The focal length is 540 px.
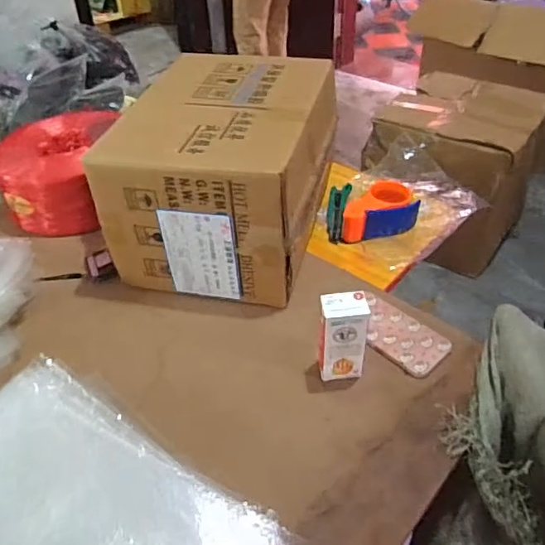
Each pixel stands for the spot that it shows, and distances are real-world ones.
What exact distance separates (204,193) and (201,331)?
21.2 cm

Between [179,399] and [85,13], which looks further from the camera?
[85,13]

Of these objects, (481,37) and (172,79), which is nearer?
(172,79)

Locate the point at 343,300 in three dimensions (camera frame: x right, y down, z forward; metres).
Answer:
(0.086, 0.034, 0.656)

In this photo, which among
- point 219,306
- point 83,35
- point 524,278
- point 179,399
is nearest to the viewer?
point 179,399

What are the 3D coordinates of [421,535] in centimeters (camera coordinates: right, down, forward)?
(20.0, 35.4, 72.5)

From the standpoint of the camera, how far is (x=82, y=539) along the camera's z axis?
1.757 feet

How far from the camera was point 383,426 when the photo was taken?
670mm

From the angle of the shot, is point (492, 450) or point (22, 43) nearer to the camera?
point (492, 450)

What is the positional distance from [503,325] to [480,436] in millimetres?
150

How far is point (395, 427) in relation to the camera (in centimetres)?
66.7

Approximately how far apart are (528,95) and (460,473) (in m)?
1.35

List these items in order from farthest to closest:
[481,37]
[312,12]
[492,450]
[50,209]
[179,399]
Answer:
[312,12] > [481,37] > [50,209] > [179,399] > [492,450]

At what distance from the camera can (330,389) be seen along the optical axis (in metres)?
0.71

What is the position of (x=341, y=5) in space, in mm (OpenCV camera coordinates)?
(332, -1283, 2584)

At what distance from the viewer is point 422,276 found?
5.466 feet

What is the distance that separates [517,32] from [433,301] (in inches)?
37.14

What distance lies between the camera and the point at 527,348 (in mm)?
657

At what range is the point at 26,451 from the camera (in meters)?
0.59

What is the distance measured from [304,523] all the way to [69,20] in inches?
97.74

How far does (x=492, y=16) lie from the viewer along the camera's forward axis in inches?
70.59

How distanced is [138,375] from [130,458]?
16.9cm

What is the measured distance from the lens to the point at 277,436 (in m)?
0.67
